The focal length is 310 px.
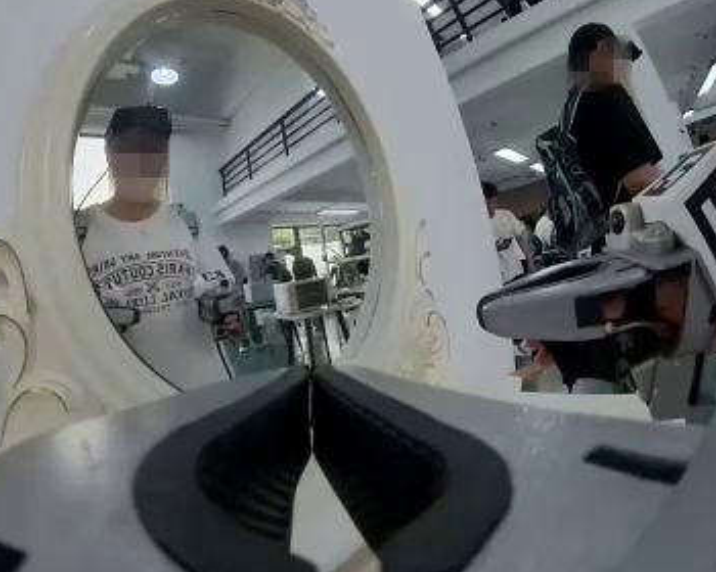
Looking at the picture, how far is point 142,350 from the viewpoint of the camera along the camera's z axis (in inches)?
10.28

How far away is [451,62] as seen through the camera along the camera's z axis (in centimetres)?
261.6

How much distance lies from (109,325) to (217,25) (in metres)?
0.437

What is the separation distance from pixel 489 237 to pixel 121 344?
3.318ft

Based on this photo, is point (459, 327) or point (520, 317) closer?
point (520, 317)

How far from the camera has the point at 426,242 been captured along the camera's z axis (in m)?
0.606

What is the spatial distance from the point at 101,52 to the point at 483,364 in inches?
37.00

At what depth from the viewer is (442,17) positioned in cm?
275.1

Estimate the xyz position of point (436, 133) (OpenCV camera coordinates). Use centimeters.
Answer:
(22.3, -39.7, 76.0)

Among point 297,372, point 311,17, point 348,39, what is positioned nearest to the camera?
point 297,372

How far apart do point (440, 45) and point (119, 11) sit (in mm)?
3928

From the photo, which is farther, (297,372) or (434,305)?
(434,305)

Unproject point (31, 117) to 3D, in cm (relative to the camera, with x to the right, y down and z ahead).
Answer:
(-28.5, -13.5, 15.2)

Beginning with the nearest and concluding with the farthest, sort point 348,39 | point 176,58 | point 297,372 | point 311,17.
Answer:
point 297,372 < point 176,58 < point 311,17 < point 348,39

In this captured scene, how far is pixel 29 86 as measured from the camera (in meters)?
0.146

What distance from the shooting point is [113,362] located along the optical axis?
22.2 centimetres

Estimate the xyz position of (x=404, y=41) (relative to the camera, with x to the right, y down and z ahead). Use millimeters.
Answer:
(162, -695, 727)

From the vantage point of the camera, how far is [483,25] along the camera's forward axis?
2.522 m

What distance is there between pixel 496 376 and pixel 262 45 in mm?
964

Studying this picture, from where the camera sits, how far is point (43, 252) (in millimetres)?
176

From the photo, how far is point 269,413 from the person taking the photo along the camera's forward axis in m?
0.087

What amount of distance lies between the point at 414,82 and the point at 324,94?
0.372 m

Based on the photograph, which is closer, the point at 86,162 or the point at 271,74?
the point at 86,162
